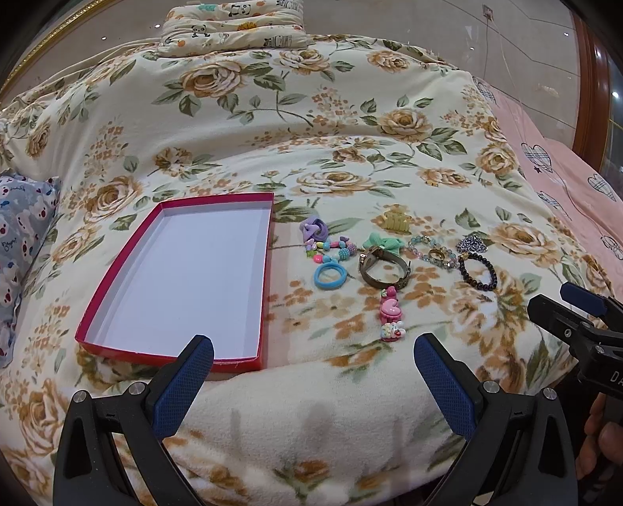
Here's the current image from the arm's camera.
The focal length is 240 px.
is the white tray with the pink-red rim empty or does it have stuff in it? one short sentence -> The tray is empty.
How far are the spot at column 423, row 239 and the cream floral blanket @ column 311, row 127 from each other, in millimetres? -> Just about 489 mm.
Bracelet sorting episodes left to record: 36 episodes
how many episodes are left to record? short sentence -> There are 36 episodes left to record.
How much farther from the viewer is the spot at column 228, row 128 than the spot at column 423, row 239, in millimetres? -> The spot at column 228, row 128 sits 236 mm further back.
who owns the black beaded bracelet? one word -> Unknown
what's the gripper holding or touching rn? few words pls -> Nothing, the jaws are empty
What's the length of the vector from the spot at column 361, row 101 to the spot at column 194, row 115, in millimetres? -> 492 mm
